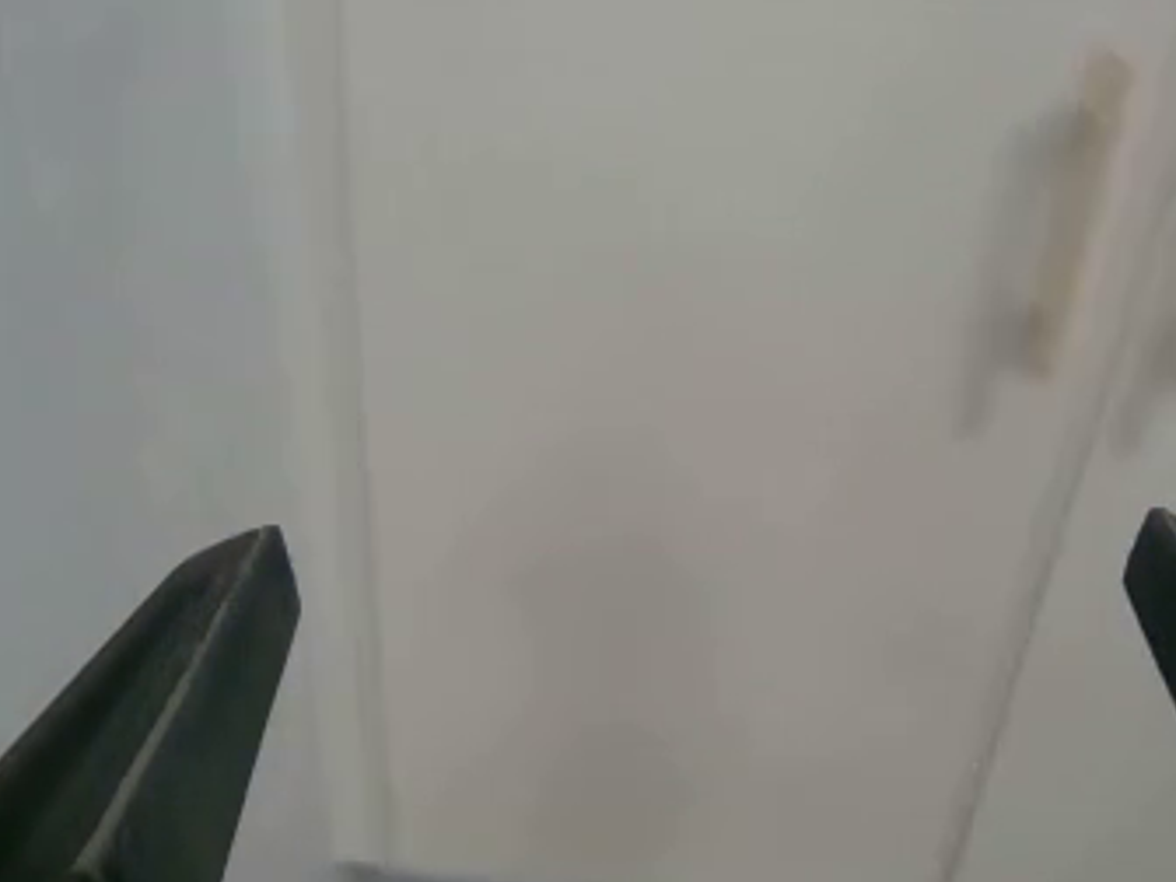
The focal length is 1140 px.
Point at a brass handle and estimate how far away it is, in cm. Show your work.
Position in the image: (1107, 75)
Edge pixels: (1039, 372), (1112, 54)
Span in the image = √((1112 - 1039)² + (372 - 54)²) = 326 px
Real span ≈ 14.6 cm
Distance = focal length · real span / span in the image = 1140 · 14.6 / 326 = 51.1 cm
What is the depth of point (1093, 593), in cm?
64.6
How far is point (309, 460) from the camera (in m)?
0.639
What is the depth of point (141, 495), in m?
0.478
